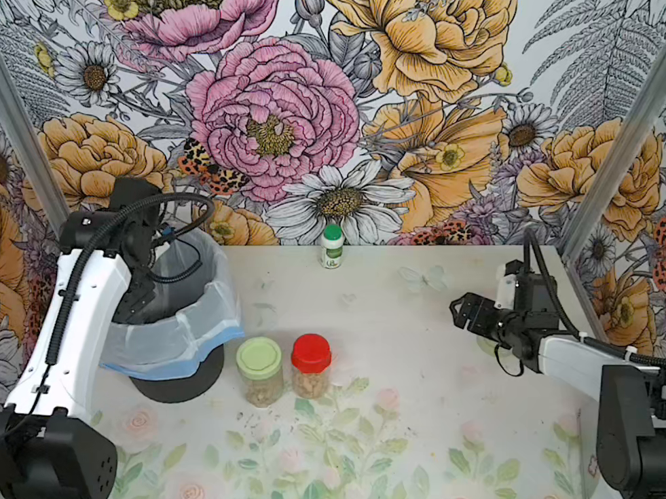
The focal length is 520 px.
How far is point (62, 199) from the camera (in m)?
1.148
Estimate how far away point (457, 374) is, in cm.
102.9
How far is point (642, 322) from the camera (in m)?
1.016
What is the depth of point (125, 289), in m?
0.569
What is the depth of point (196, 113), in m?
1.003
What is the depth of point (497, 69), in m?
0.941
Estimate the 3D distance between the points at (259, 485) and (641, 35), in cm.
102.2
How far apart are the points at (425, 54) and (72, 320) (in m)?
0.761
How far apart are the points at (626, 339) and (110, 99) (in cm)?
113.3
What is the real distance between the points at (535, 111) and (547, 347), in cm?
53.6
